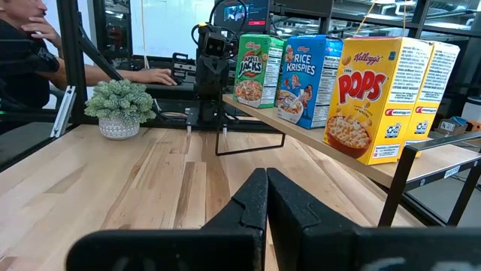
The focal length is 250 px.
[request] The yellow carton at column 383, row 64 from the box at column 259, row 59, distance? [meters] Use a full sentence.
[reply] In the real scene, the yellow carton at column 383, row 64 and the box at column 259, row 59 are separated by 0.230 m, point to point.
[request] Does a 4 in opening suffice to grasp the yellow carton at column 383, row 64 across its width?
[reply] yes
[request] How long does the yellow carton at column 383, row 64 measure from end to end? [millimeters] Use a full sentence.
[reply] The actual length of the yellow carton at column 383, row 64 is close to 117 mm.
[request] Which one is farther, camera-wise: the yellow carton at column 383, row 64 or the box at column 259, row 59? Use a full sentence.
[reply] Checking the yellow carton at column 383, row 64 against the box at column 259, row 59, the farther from the camera turns out to be the box.
